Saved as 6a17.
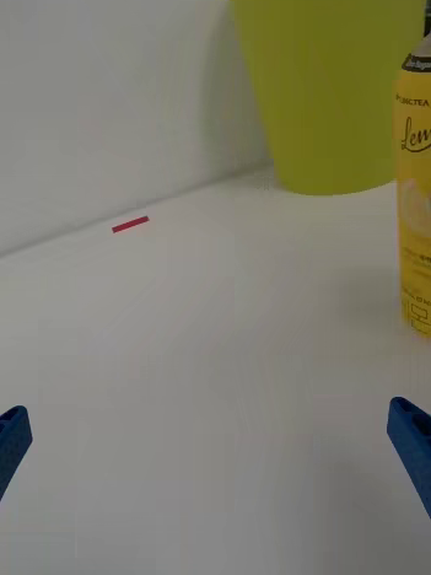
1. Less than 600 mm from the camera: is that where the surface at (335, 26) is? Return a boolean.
True
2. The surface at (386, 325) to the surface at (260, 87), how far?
Approximately 301 mm.
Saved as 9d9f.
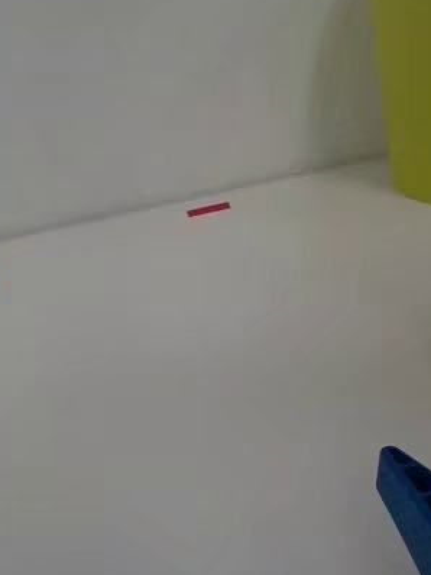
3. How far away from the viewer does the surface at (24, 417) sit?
Approximately 373 mm.
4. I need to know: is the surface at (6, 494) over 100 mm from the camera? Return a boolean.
True
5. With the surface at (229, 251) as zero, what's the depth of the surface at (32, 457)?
Approximately -188 mm.
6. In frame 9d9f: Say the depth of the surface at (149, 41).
Approximately 556 mm.
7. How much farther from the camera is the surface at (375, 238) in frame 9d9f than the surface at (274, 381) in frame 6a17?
191 mm.
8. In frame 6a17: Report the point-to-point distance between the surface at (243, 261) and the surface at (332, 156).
Approximately 155 mm.
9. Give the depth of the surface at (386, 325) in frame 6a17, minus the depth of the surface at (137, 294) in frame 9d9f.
-160 mm.
